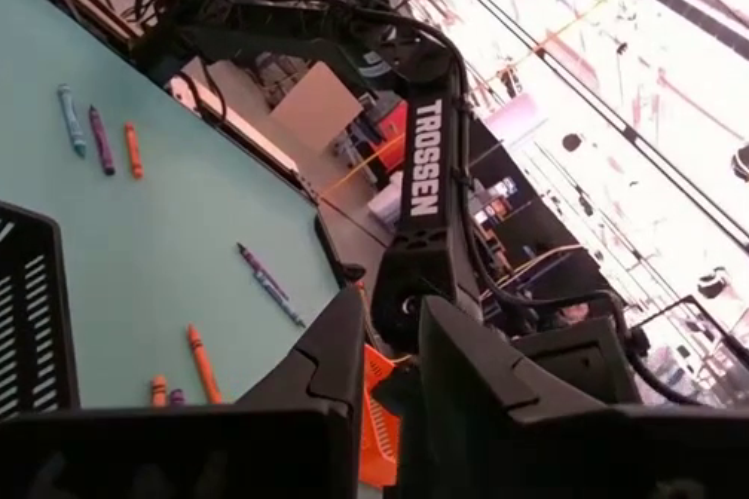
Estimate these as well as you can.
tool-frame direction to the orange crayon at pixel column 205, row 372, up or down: Down.
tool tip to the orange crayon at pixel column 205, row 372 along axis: 9.1 inches.
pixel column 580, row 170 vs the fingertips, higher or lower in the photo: Higher.
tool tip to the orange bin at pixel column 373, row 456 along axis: 10.3 inches.
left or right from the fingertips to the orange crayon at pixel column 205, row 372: Left.
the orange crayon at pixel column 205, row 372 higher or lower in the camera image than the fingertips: Lower.
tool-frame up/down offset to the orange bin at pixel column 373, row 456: 12.2 inches down.
